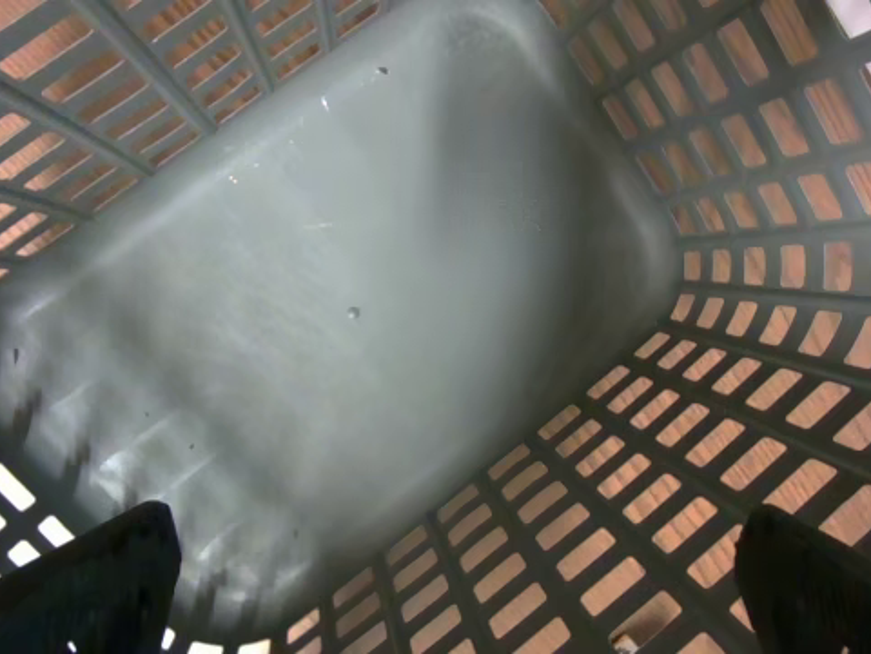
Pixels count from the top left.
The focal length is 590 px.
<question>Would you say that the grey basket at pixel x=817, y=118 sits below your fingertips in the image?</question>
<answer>No</answer>
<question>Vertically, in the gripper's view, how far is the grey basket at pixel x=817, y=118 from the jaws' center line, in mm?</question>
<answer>Up by 44 millimetres</answer>
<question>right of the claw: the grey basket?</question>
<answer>Yes</answer>
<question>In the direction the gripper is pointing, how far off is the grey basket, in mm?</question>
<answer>176 millimetres</answer>
